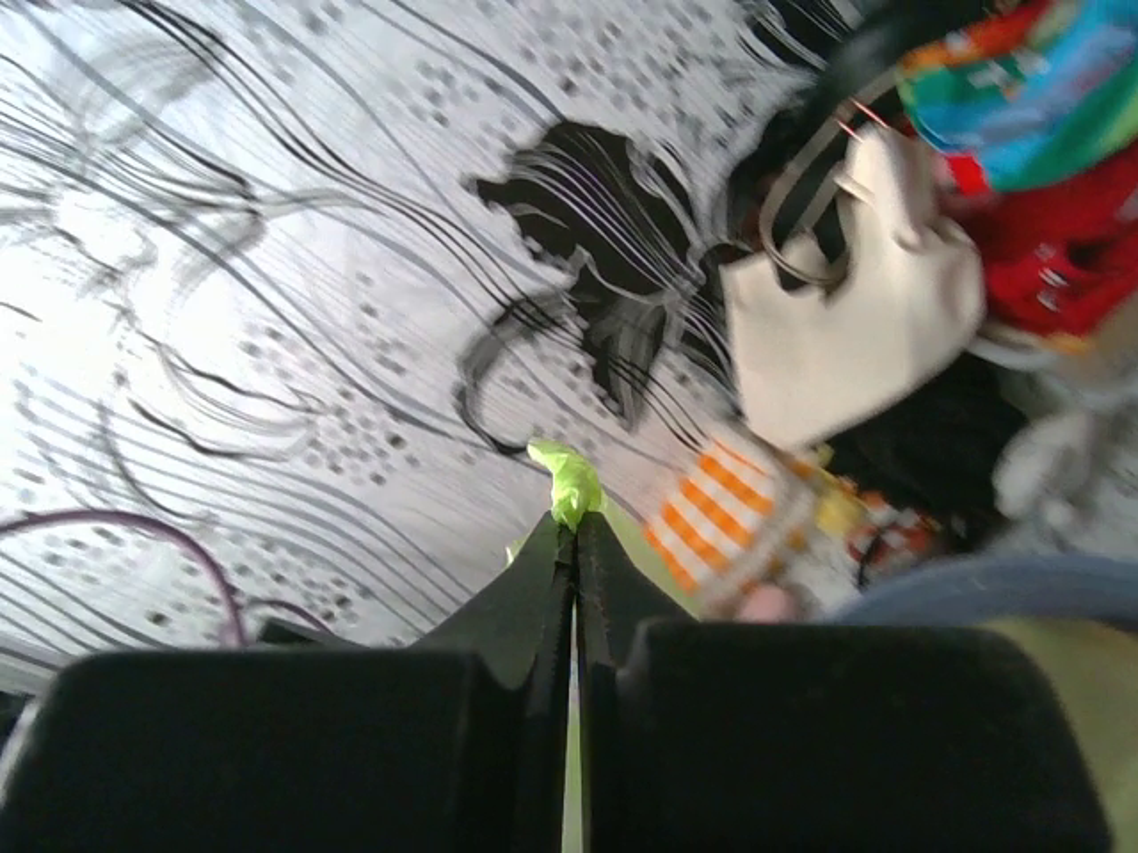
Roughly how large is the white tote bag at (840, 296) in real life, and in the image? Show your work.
Physical span ≈ 22.8 cm
Opposite edges: (780, 179), (895, 402)
Span in the image = √((895 − 780)² + (402 − 179)²) = 251 px
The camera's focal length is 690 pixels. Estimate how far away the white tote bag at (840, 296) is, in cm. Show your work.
Distance = focal length × physical span / span in the image = 690 × 22.8 / 251 = 62.7 cm
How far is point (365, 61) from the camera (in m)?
0.610
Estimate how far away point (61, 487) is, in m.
0.647
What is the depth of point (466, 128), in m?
0.655
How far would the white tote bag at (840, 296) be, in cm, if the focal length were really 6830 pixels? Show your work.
Distance = focal length × physical span / span in the image = 6830 × 22.8 / 251 = 620.4 cm
